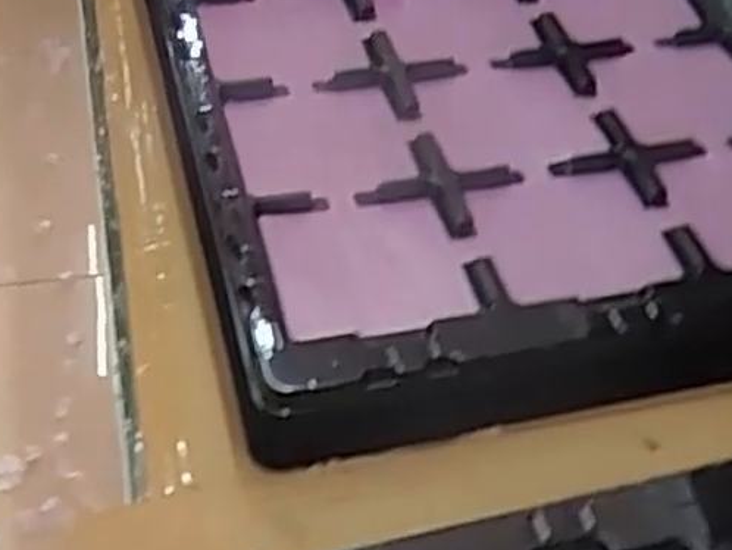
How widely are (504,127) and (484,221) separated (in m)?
0.07

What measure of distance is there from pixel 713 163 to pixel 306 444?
0.26 m

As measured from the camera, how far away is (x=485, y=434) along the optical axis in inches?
19.49

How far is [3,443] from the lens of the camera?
123.3cm

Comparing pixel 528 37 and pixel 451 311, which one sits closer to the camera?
pixel 451 311

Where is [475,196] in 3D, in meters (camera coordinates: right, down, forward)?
(0.055, -0.041, 0.522)

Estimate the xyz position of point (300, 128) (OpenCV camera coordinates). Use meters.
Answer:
(-0.035, -0.078, 0.537)

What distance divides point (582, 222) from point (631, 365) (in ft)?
0.24

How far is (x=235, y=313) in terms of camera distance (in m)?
0.46

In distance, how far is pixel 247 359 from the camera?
443mm

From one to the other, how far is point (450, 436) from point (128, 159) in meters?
0.24

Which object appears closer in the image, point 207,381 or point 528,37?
point 207,381

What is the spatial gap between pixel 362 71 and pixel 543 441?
0.710 ft

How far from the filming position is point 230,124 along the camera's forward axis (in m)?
0.53

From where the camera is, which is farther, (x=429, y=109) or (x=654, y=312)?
(x=429, y=109)

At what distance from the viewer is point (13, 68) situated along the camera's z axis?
60.04 inches

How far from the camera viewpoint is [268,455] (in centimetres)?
47.7

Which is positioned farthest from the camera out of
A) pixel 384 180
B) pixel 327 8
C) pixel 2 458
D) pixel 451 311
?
pixel 2 458

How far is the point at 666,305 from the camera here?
486 millimetres

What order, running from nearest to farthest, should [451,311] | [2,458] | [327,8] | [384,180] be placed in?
[451,311] < [384,180] < [327,8] < [2,458]

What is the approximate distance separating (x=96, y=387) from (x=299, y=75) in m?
0.85

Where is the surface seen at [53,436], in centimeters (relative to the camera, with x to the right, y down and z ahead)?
(-38.4, 19.5, 125.6)

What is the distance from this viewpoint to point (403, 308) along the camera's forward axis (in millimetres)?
471
